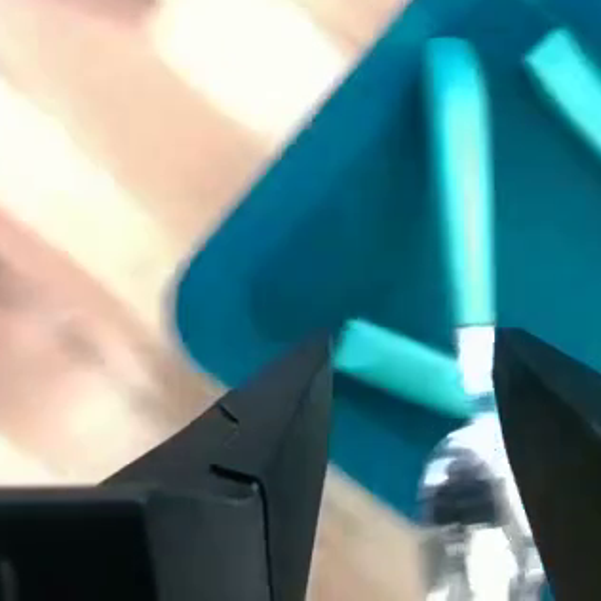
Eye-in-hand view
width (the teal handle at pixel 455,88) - 1.8 cm.
